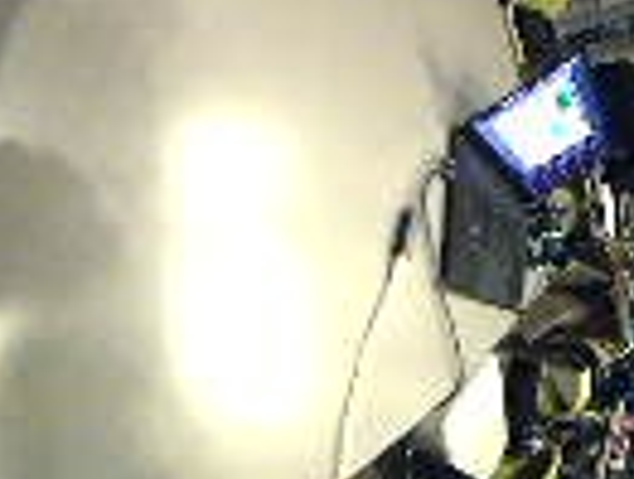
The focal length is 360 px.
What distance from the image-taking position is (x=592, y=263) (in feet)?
4.717

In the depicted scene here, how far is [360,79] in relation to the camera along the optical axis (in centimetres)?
39.9

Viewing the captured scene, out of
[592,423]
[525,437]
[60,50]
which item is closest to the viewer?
[60,50]

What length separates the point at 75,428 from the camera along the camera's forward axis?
0.651ft

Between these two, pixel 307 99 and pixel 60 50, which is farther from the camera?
pixel 307 99

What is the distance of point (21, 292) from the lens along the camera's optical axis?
18.1 centimetres

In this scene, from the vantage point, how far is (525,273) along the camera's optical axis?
738mm

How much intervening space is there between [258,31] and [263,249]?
0.659 ft

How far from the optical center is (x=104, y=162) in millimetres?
215

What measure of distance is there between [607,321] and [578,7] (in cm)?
376.7

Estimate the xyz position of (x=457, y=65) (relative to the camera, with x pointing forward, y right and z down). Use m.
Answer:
(0.596, 0.264, -0.312)

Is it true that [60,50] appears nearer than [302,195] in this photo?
Yes

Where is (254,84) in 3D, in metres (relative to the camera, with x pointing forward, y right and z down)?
(0.298, -0.056, -0.135)

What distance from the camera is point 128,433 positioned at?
0.222 metres

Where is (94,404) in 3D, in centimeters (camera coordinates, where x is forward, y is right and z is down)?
(20.9, -14.2, 11.3)

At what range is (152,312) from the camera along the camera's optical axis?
23.9 cm

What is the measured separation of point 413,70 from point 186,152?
38.0cm

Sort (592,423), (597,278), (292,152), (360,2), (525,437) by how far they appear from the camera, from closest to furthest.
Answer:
(292,152)
(360,2)
(597,278)
(525,437)
(592,423)

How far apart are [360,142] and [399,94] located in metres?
0.121

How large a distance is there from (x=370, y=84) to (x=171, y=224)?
294 millimetres

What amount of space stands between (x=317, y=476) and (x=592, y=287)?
1434 mm

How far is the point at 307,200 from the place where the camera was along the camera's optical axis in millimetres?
339

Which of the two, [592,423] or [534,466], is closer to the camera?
[534,466]
